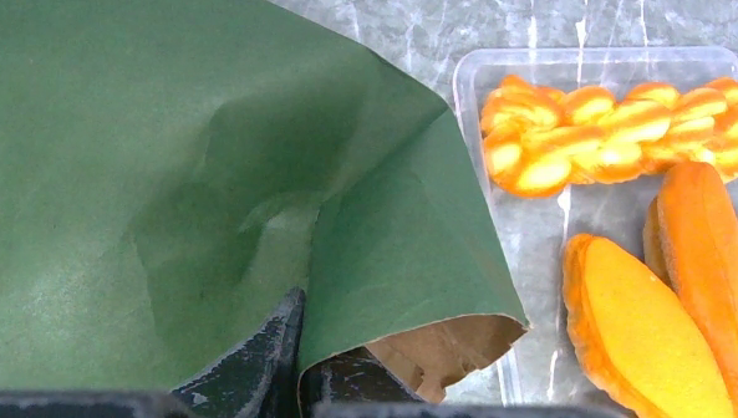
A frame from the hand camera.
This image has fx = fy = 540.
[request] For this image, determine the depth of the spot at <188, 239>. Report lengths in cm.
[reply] Roughly 22.5 centimeters
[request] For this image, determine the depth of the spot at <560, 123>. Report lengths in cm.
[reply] Roughly 33.8 centimeters
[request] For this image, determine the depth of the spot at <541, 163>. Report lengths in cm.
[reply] Roughly 33.2 centimeters
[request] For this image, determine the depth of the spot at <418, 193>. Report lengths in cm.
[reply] Roughly 13.3 centimeters
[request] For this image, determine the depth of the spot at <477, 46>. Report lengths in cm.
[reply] Roughly 35.7 centimeters
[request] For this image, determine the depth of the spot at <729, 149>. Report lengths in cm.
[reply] Roughly 38.5 centimeters
